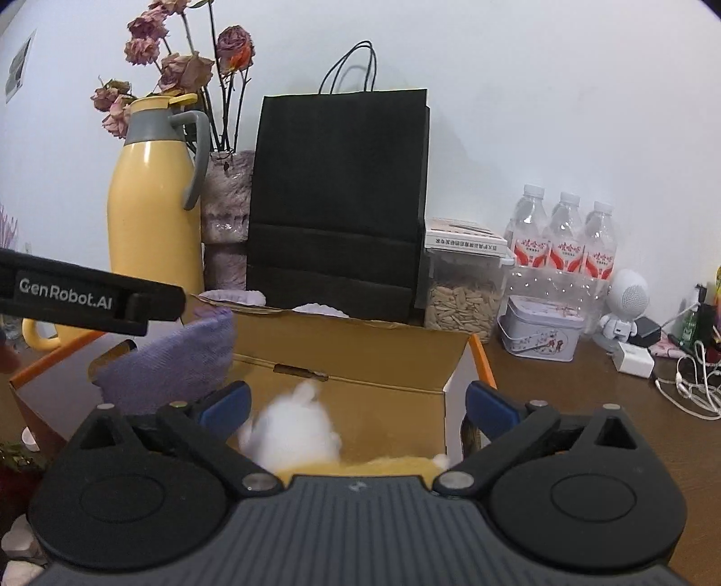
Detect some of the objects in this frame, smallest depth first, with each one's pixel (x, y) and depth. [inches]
cardboard box: [387, 389]; 12.7 in
dried rose: [235, 49]; 12.8 in
dried rose: [188, 73]; 13.6 in
yellow thermos jug: [153, 212]; 13.7 in
dried rose: [116, 123]; 14.1 in
white astronaut figurine: [627, 299]; 15.9 in
clear plastic bottle: [601, 244]; 16.4 in
clear plastic jar: [466, 290]; 16.6 in
clear plastic bottle: [564, 232]; 17.2 in
black paper bag: [338, 199]; 17.3 in
clear plastic bottle: [523, 234]; 17.6 in
stone vase: [225, 198]; 18.5 in

